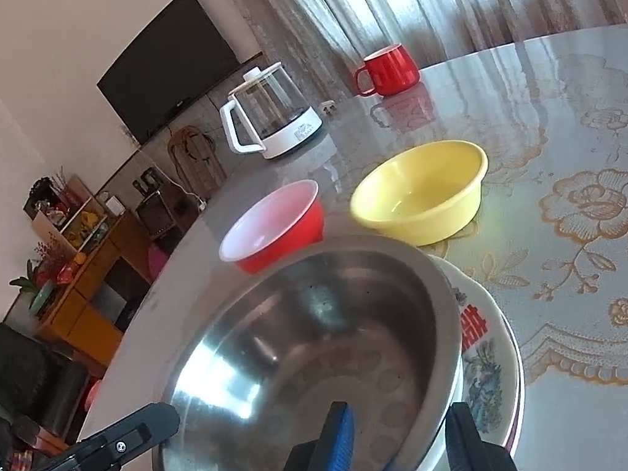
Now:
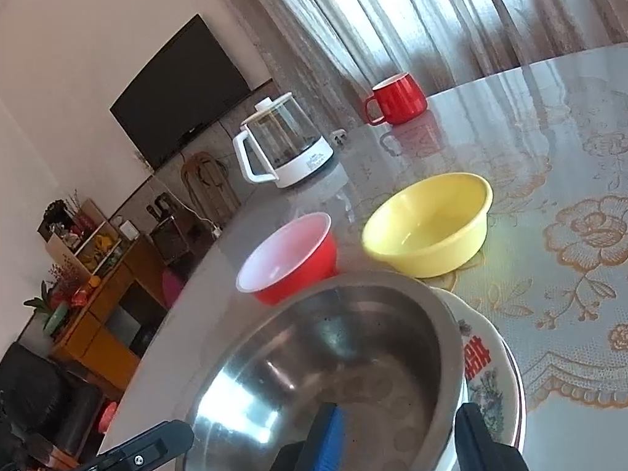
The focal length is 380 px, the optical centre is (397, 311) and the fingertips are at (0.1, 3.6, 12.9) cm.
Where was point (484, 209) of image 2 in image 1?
[478, 177]
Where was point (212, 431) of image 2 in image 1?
[191, 406]
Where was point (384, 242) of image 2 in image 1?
[374, 208]
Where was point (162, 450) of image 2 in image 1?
[146, 435]
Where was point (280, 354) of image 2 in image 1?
[263, 324]
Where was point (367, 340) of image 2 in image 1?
[356, 309]
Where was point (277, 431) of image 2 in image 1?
[259, 405]
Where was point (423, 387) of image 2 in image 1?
[415, 359]
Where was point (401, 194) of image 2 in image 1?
[392, 161]
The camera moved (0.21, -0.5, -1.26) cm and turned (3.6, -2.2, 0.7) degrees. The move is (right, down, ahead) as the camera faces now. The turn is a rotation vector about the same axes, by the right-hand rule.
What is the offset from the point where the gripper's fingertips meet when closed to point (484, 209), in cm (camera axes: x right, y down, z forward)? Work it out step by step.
Match in image 1: (478, 177)
Lens distortion: small
Corrected for the turn = (478, 177) rotated by (-3.6, 2.2, -0.7) degrees = (490, 201)
Shift in y = 201 − 209 = -8 px, too small to triangulate
Depth by eye ≈ 26.2 cm
Right of the camera ≈ 6.3 cm
Down from the camera ≈ -7.4 cm
Offset = (right, down, depth) − fingertips = (6.3, -7.4, 26.2) − (0.1, 3.6, 12.9) = (6.2, -11.0, 13.3) cm
If I closed now, would that point be between the fingertips? no
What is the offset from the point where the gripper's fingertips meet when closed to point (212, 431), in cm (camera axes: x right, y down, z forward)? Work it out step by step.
Match in image 1: (191, 406)
Lens distortion: too large to triangulate
Depth by eye ≈ 20.3 cm
Right of the camera ≈ -11.3 cm
Down from the camera ≈ 7.3 cm
Offset = (right, down, depth) − fingertips = (-11.3, 7.3, 20.3) − (0.1, 3.6, 12.9) = (-11.4, 3.7, 7.4) cm
If I closed now, would that point be between the fingertips? no
